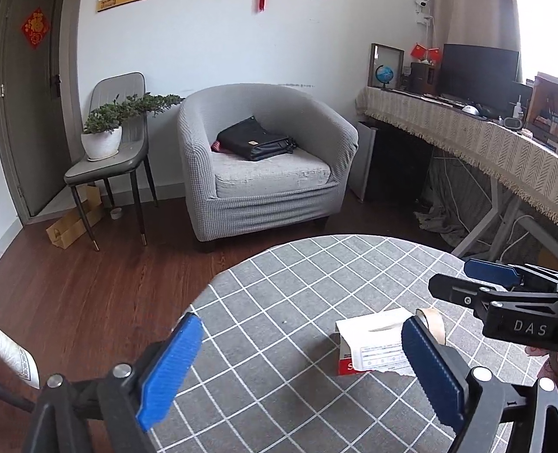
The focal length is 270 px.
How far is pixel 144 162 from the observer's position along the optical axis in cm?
133.5

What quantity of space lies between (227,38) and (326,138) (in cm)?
81.4

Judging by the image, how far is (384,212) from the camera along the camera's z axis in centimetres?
150.9

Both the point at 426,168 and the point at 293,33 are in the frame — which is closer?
the point at 293,33

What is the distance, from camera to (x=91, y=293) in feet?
3.02

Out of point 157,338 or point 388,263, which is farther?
point 157,338

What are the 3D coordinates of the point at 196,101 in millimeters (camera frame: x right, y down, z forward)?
(-386, -573, 1088)

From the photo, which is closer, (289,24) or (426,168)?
(289,24)

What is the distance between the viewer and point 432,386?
69 millimetres

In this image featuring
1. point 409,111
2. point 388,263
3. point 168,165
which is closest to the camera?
point 388,263

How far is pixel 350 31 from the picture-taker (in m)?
1.23

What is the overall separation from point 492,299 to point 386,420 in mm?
139

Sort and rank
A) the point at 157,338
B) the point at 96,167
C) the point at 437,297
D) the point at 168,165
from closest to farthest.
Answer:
the point at 437,297 → the point at 157,338 → the point at 96,167 → the point at 168,165

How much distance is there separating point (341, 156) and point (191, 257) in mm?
778

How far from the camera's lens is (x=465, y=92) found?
1101 millimetres

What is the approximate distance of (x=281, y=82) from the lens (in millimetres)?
1364

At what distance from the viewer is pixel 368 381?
0.20 metres

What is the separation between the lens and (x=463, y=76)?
1.08 meters

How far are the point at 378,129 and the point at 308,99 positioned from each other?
17.57 inches

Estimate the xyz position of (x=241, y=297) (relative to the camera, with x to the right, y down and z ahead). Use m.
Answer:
(-0.043, 0.080, 0.293)

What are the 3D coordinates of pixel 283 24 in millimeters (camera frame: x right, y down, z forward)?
(-3, -1131, 1170)

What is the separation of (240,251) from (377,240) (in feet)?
2.81

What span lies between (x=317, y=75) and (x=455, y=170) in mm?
992
